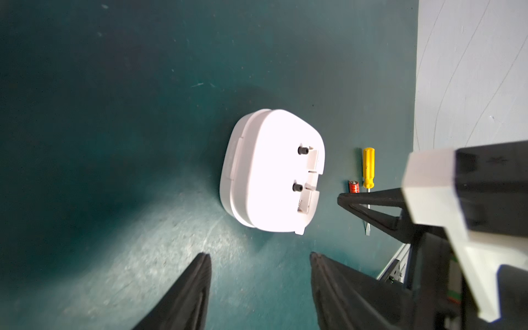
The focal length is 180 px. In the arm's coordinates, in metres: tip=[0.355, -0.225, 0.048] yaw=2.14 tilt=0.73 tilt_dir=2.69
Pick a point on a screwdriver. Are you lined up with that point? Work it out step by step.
Screwdriver: pixel (368, 167)
Spot straight below the gripper: (212, 221)
Error right in the picture ≈ 0.266 m
Error up in the picture ≈ 0.016 m
Picture right, in the arm's axes = (cos(yaw), sin(yaw)) = (cos(2.14), sin(2.14)) = (-0.539, 0.842)
Picture up, in the arm's axes = (-sin(yaw), cos(yaw)) = (-0.842, -0.539)
Move = error right * picture right + error up * picture up = 0.266 * (-0.539, 0.842) + 0.016 * (-0.842, -0.539) = (-0.157, 0.215) m
Goal = tip + move = (0.355, -0.225) + (-0.157, 0.215) = (0.198, -0.010) m
Length of the move = sqrt((-0.157)^2 + 0.215^2) = 0.266 m
Lined up (within 0.02 m)? 0.266 >= 0.02, so no
